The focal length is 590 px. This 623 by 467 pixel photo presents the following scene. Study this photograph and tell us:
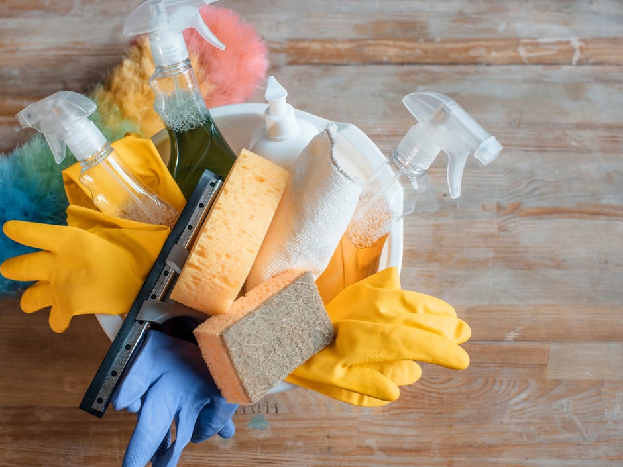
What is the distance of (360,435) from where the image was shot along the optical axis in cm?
59

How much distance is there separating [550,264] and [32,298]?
50 centimetres

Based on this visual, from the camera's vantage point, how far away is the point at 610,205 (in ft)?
2.13

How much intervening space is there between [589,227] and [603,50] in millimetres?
211

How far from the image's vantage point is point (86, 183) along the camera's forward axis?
17.9 inches

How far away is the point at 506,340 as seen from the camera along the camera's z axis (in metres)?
0.61

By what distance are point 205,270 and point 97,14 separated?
43 cm

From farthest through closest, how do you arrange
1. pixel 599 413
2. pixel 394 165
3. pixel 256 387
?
pixel 599 413, pixel 394 165, pixel 256 387

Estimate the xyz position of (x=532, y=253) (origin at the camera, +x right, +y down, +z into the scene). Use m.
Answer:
(0.23, 0.02, 0.63)

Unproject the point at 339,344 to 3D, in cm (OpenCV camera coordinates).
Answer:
(2, 8, 44)

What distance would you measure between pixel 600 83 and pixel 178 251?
20.4 inches

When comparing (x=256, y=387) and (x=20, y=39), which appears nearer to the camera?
(x=256, y=387)

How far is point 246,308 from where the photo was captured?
41 centimetres

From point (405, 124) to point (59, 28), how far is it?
42cm

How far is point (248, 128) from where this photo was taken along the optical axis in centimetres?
53

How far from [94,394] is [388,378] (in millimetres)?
212

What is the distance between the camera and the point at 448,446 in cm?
59

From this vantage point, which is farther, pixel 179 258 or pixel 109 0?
pixel 109 0

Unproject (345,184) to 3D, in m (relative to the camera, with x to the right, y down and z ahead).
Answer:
(0.02, -0.04, 0.44)

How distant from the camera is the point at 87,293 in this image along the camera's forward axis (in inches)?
16.6

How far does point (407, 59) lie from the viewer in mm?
675

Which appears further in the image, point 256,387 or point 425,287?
point 425,287

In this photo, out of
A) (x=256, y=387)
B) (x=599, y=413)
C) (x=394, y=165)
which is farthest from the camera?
(x=599, y=413)
